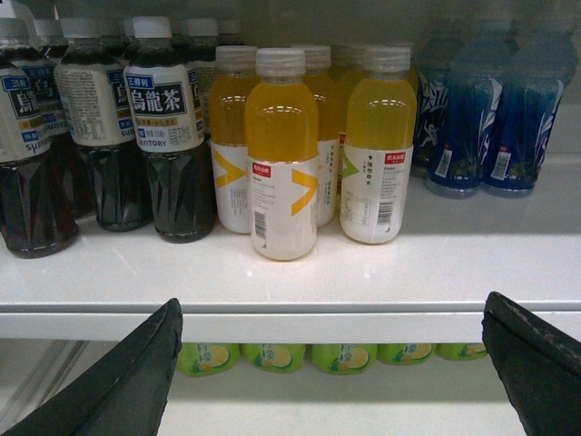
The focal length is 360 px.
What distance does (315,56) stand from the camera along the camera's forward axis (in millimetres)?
332

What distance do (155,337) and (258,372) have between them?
504 mm

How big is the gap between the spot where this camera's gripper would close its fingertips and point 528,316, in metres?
0.048

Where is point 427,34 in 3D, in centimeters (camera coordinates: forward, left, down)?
(52.1, -18.7, -28.1)

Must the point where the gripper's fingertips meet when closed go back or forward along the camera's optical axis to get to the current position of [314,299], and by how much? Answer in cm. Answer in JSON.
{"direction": "forward", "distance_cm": 21.2}

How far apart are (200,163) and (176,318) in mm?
285

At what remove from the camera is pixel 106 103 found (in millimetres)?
339

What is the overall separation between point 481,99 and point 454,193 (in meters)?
0.121

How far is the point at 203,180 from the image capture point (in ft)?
1.211

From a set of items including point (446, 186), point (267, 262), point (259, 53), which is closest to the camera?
point (259, 53)

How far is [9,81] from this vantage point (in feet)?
0.978

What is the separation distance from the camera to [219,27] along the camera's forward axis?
0.417 m

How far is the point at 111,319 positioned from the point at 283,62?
0.256 meters

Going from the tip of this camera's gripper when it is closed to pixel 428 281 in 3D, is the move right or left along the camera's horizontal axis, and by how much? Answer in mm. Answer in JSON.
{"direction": "right", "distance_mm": 111}

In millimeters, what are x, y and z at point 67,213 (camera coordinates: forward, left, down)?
(374, 240, -14)

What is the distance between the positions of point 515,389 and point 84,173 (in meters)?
0.423

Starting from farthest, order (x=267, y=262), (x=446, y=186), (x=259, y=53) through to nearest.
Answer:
(x=446, y=186) > (x=267, y=262) > (x=259, y=53)

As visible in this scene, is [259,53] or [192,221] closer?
[259,53]

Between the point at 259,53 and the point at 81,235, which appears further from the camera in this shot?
the point at 81,235

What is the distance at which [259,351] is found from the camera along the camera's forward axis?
0.520 m

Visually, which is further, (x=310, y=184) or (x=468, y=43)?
(x=468, y=43)

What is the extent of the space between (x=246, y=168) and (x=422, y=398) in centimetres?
40.9

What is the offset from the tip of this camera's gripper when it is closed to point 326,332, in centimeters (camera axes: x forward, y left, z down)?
(21.0, -1.5, 6.8)

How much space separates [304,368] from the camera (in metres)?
0.546

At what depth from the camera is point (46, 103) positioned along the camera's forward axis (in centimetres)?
34.4

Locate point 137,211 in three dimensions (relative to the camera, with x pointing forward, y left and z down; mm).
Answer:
(402, 179, -18)

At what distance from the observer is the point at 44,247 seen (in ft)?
1.180
